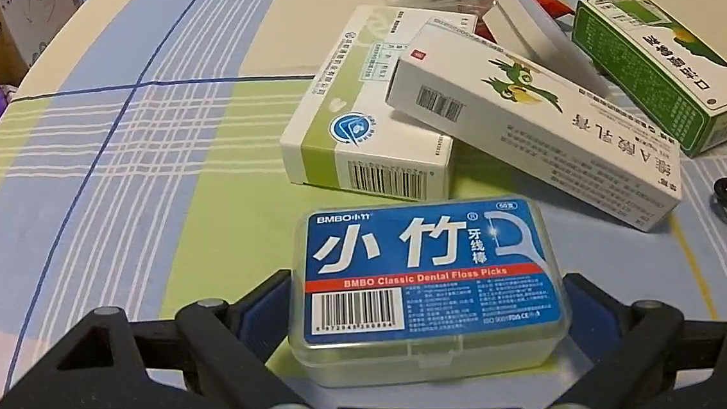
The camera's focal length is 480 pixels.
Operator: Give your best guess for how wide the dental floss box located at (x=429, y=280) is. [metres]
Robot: Somewhere near 0.056 metres.
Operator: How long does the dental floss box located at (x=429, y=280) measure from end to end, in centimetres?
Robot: Roughly 8.0 centimetres at its longest.
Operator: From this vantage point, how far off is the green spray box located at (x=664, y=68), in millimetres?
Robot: Depth: 226 millimetres.
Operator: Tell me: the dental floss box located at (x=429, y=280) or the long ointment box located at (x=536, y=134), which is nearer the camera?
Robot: The nearer one is the dental floss box.
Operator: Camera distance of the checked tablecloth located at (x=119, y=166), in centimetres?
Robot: Estimated at 21.4 centimetres.
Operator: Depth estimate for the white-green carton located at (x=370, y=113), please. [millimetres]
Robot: I'd say 204 millimetres.
